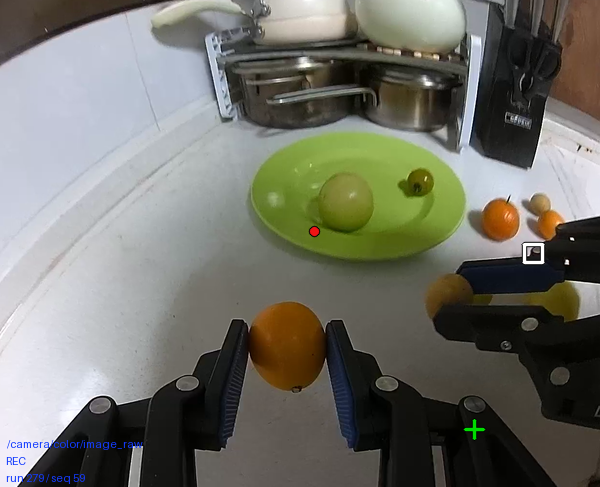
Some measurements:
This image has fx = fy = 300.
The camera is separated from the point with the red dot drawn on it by 25.3 cm.
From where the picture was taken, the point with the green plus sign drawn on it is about 5.6 cm away.
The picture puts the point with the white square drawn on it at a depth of 11.3 cm.
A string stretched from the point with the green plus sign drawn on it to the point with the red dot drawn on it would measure 20.8 cm.
